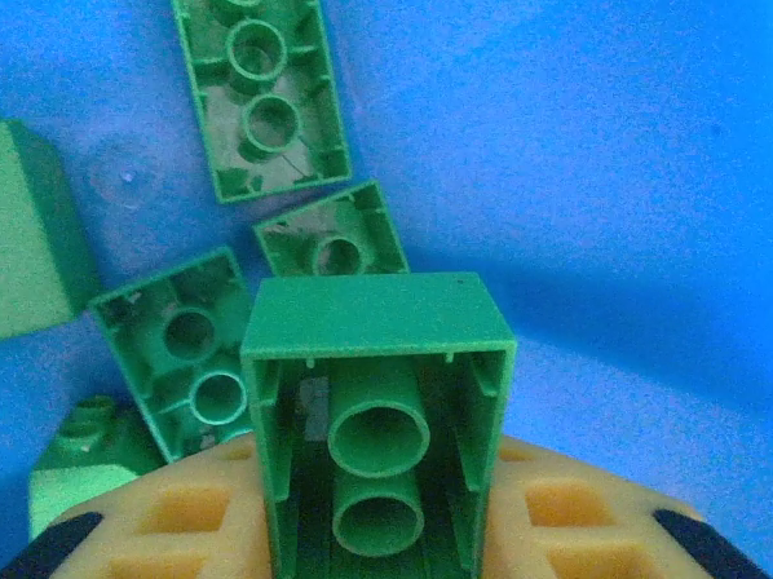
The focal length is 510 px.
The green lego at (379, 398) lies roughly 31 mm from the fingertips.
